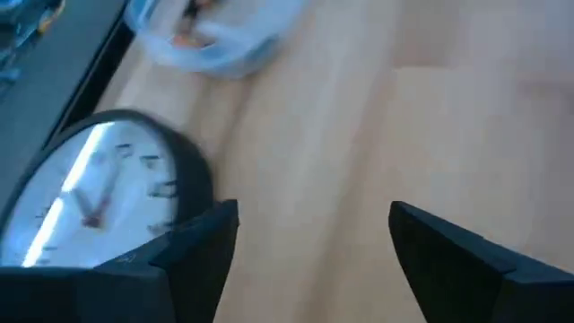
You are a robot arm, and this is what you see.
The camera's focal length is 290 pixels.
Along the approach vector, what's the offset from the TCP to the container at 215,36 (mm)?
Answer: approximately 230 mm
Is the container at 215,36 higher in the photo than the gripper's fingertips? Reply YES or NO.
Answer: YES
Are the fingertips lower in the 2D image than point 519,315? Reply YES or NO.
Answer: NO
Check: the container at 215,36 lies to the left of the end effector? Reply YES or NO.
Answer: YES
